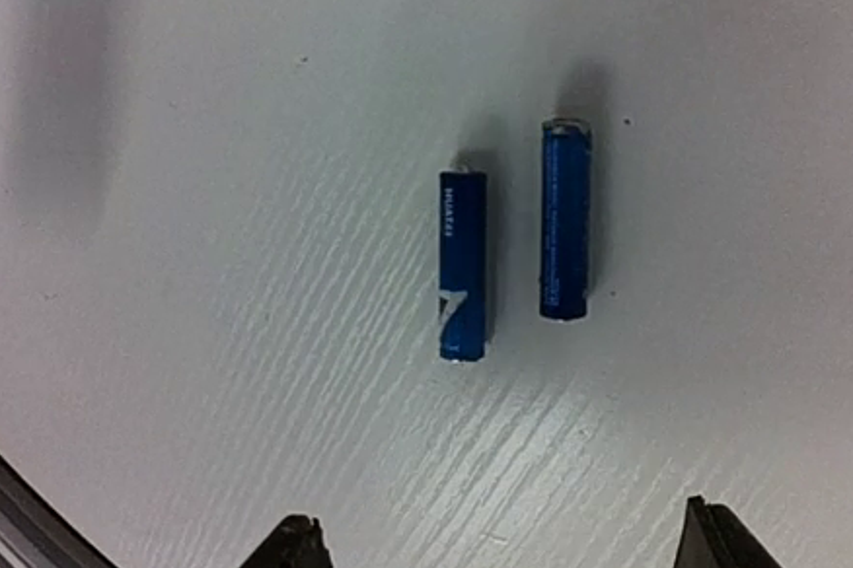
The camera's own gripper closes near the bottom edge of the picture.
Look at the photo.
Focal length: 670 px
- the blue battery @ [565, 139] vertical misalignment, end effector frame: Up by 4.0 centimetres.
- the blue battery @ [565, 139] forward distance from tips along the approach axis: 6.9 centimetres.
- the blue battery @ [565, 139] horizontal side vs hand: Right.
